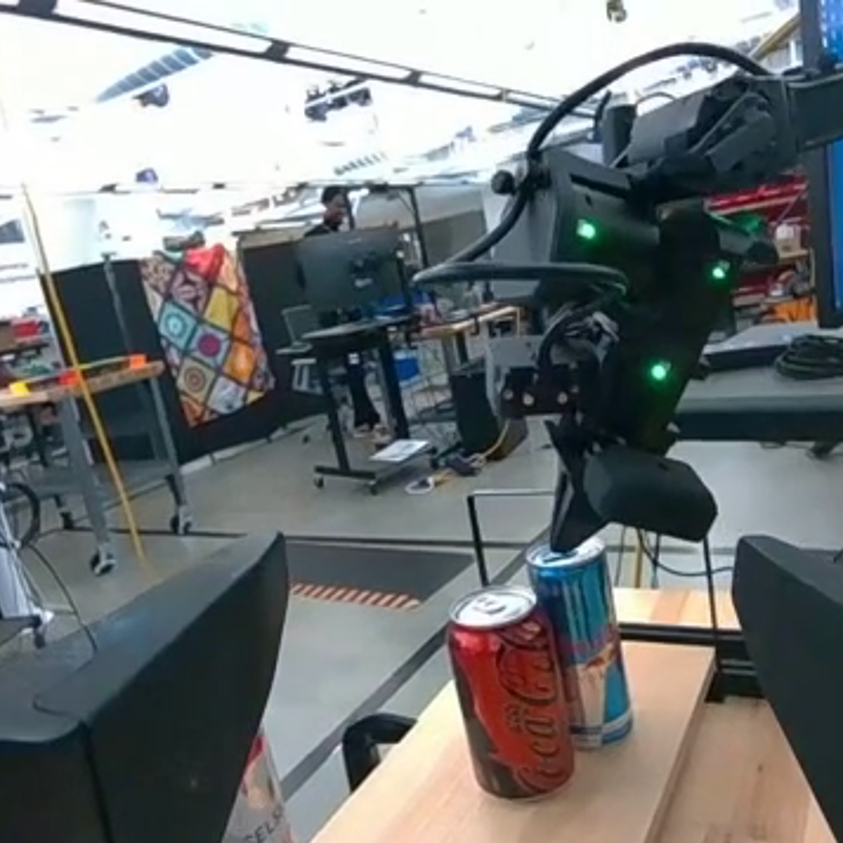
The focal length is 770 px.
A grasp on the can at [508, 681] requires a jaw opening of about 62 millimetres.
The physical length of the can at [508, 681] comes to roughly 132 millimetres.
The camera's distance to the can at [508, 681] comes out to 454 millimetres.
